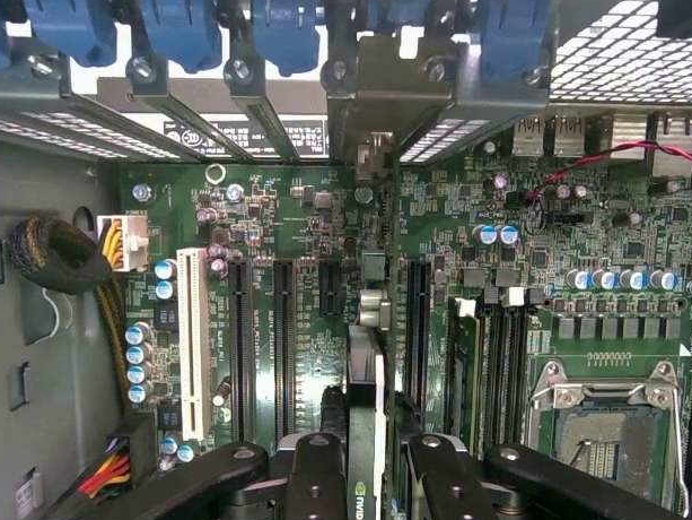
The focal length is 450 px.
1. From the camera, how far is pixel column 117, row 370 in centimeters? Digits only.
20.4
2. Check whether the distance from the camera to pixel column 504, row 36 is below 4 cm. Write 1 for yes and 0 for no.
0
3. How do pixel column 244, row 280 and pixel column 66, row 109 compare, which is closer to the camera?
pixel column 66, row 109
